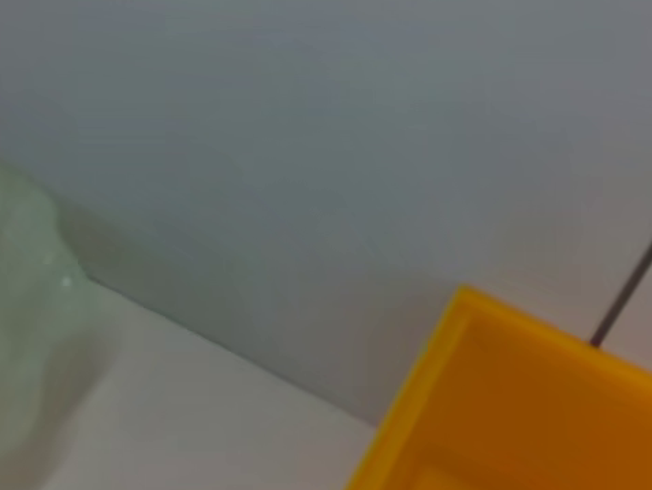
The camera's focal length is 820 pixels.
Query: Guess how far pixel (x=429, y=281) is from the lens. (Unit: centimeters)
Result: 35.7 cm
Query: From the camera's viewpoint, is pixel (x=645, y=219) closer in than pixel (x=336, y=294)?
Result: yes
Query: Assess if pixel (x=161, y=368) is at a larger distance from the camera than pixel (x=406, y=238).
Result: yes
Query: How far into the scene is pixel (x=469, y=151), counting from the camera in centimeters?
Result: 30.9 cm
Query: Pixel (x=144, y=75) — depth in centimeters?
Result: 34.9 cm
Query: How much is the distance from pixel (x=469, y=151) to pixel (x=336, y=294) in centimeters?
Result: 10.7 cm
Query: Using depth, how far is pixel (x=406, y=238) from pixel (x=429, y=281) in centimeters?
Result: 2.3 cm
